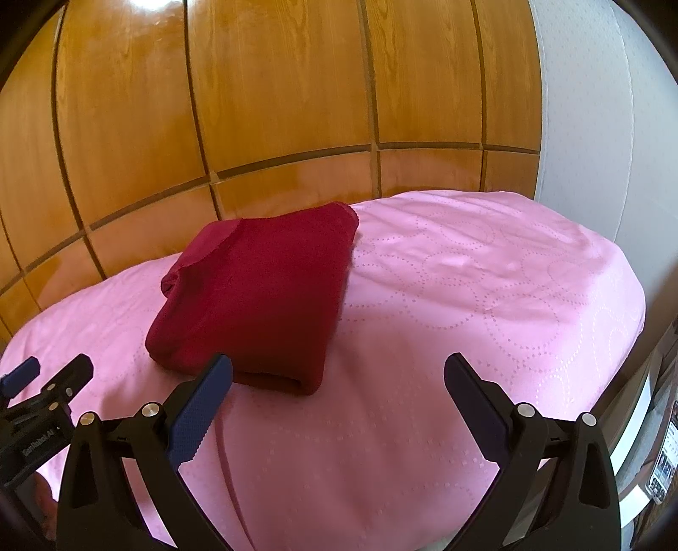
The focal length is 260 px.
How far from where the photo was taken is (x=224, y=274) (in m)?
0.29

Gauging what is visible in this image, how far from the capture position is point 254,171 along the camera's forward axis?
49.4cm

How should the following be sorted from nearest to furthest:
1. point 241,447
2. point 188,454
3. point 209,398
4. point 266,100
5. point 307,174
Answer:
point 188,454
point 209,398
point 241,447
point 266,100
point 307,174

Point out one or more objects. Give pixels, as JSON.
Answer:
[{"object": "white padded wall panel", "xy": [593, 105]}]

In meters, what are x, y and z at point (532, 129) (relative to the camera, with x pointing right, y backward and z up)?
(0.643, -0.578, 0.515)

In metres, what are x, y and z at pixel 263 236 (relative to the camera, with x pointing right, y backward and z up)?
(-0.099, -0.329, 0.062)

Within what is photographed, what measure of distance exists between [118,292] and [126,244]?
0.536ft

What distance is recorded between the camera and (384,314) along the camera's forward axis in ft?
0.95

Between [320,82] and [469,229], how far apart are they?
0.42m

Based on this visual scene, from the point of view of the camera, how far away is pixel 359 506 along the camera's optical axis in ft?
0.43

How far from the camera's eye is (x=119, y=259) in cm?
48.0

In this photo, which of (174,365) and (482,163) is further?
(482,163)

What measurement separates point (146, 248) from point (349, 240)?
504 millimetres

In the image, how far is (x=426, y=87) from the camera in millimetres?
465

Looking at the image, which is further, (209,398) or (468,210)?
(468,210)

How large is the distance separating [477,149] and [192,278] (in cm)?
73.5

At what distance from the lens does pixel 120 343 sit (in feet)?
0.87

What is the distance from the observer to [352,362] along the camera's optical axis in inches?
9.47
